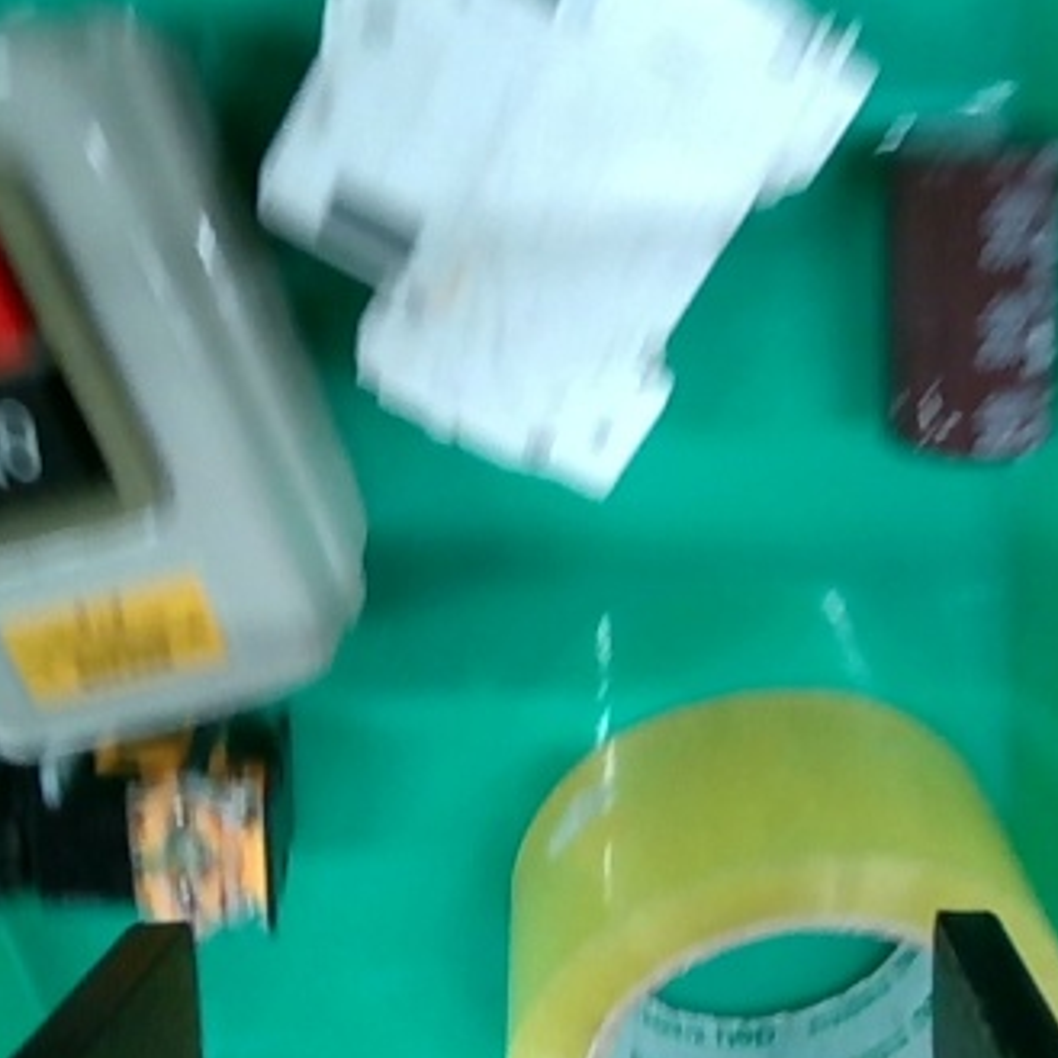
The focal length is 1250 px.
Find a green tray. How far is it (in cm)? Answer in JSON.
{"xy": [898, 619], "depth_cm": 25.0}
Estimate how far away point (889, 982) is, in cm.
28.7
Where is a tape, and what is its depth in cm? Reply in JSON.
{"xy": [783, 975], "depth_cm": 29.0}
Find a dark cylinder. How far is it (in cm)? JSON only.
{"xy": [975, 300], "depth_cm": 19.5}
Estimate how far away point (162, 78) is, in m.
0.17
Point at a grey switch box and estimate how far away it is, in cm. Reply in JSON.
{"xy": [14, 377], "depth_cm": 16.2}
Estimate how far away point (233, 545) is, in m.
0.18
